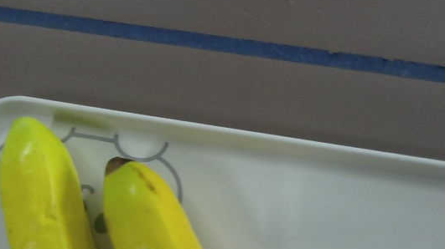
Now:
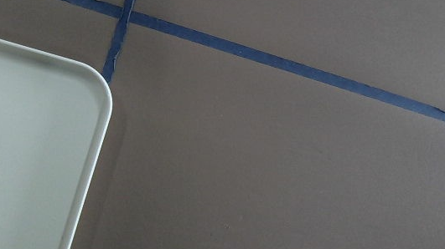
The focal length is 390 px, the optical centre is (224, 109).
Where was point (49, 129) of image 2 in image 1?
out of view
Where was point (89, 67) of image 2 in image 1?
out of view
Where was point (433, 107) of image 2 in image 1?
out of view
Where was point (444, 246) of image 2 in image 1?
out of view
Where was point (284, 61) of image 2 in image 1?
out of view
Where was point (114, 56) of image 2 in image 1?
out of view
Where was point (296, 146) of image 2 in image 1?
out of view
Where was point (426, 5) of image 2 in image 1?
out of view
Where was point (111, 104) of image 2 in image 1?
out of view
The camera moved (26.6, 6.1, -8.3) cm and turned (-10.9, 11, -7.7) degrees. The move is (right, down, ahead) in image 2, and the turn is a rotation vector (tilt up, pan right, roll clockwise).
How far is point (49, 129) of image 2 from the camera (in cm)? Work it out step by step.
Same point in image 1: out of view, so can't triangulate
Depth ~ 31.0 cm
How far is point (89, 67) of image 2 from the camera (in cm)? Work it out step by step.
Same point in image 1: out of view, so can't triangulate
Depth ~ 30.7 cm
